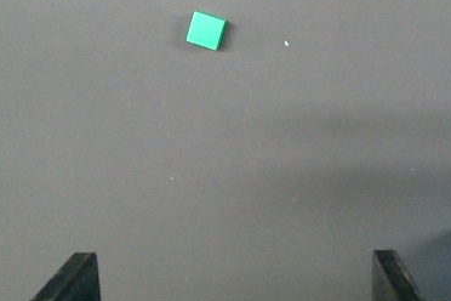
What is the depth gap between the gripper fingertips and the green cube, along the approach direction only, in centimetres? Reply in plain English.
Looks like 38.7cm.

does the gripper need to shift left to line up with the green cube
Yes

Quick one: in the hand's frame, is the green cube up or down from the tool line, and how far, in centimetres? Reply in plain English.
Target offset 11.3cm up.

